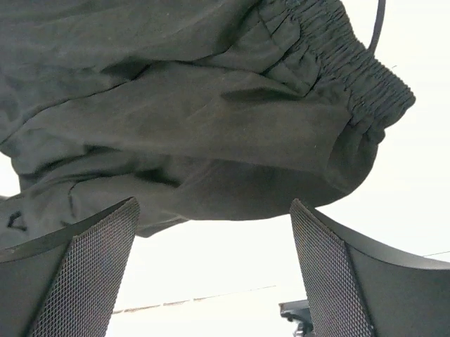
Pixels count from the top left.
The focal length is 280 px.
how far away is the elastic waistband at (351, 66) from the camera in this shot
Approximately 17.7 cm.
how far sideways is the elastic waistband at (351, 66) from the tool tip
8.8 cm to the right, more or less.
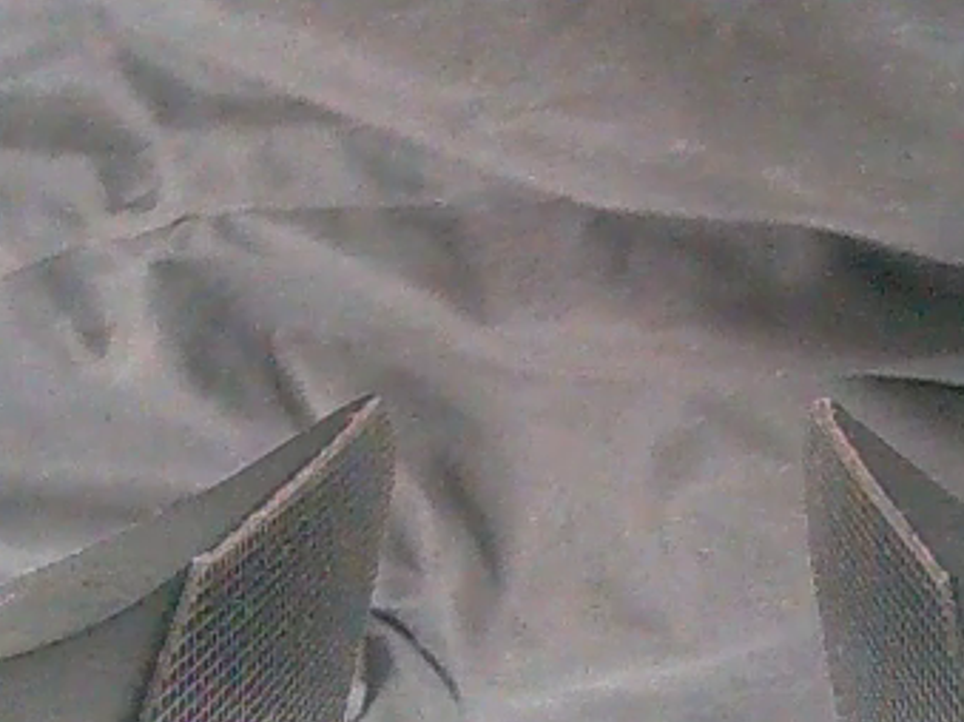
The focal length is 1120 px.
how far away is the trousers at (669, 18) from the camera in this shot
Approximately 24.0 cm.
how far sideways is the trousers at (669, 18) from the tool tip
1.2 cm to the right, more or less.
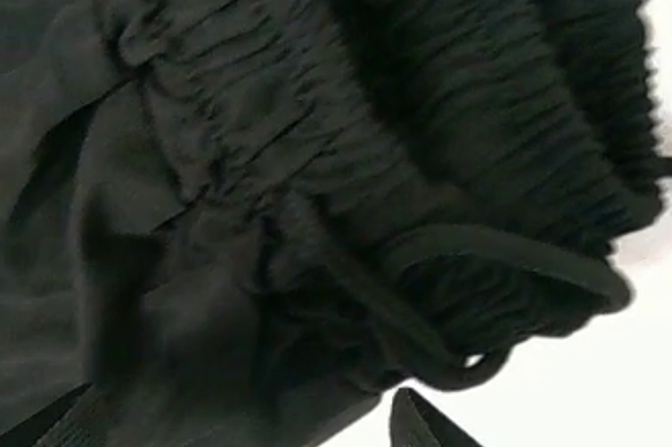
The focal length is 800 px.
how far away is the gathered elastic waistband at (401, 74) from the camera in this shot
Approximately 13.9 cm.
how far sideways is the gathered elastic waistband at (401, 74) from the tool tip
2.7 cm to the right, more or less.
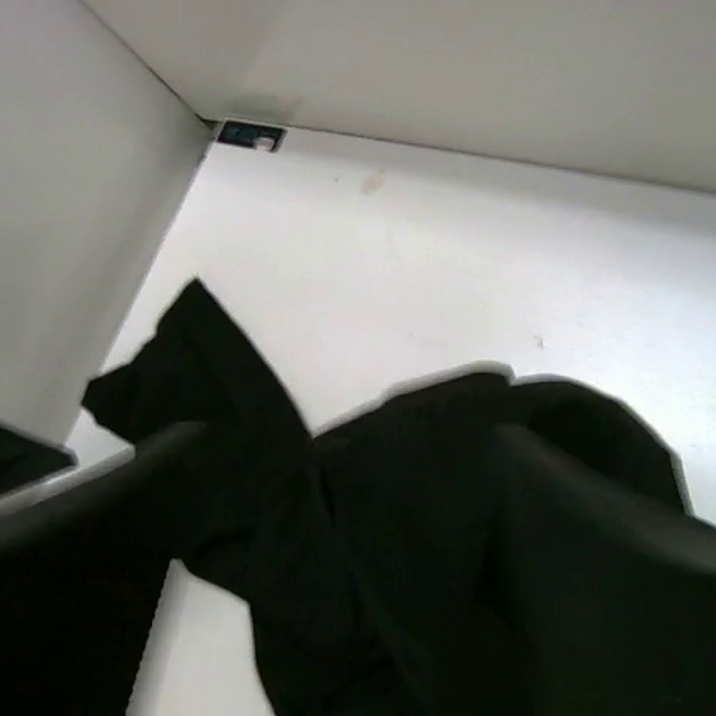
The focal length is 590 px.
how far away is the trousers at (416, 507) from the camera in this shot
Approximately 46.9 cm.
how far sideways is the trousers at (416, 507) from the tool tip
4.0 cm to the right, more or less.
